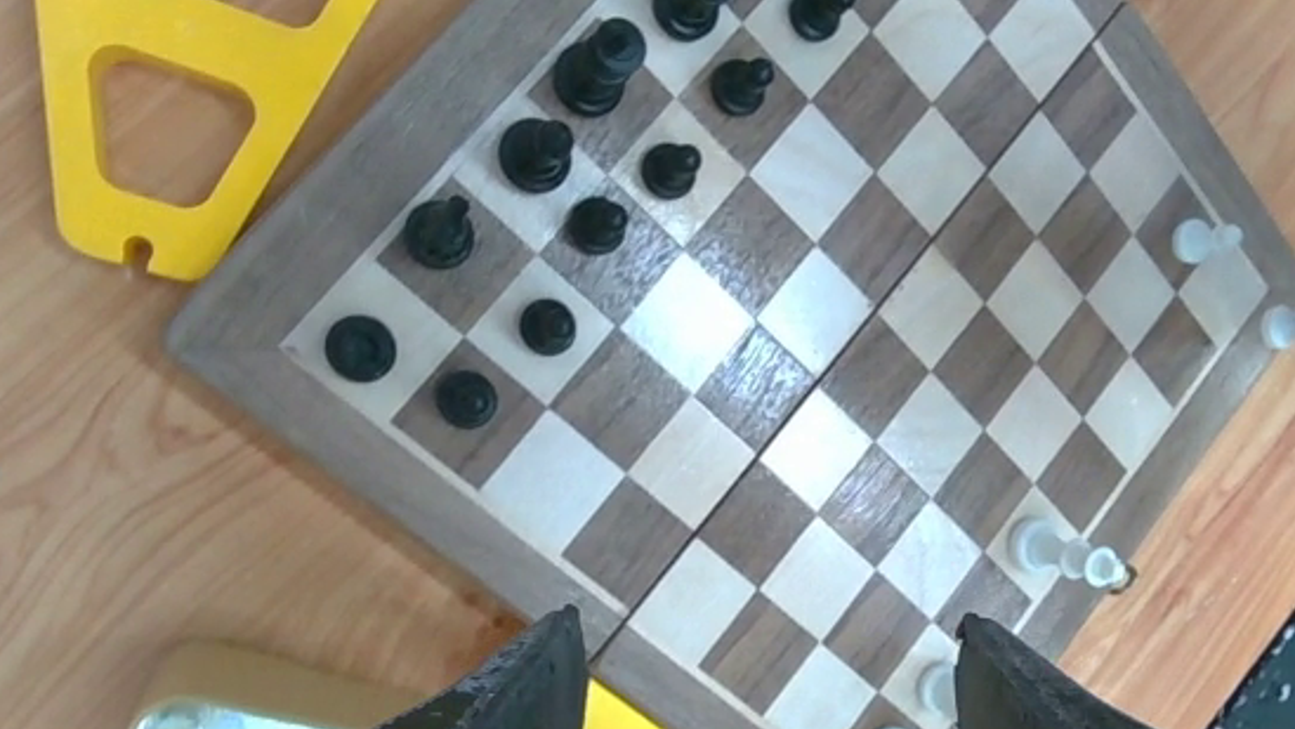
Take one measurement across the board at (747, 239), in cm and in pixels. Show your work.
True size ~ 28.6 cm
Edges: (460, 22), (1141, 537)
Size in pixels = sqrt((1141 - 460)**2 + (537 - 22)**2) = 854 px
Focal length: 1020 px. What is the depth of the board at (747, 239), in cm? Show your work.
Depth = focal length * true size / size in pixels = 1020 * 28.6 / 854 = 34.2 cm
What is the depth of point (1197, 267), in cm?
37.9
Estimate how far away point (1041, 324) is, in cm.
35.5
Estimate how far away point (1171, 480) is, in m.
0.389
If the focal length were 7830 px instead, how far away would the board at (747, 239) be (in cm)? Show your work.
Depth = focal length * true size / size in pixels = 7830 * 28.6 / 854 = 262.2 cm
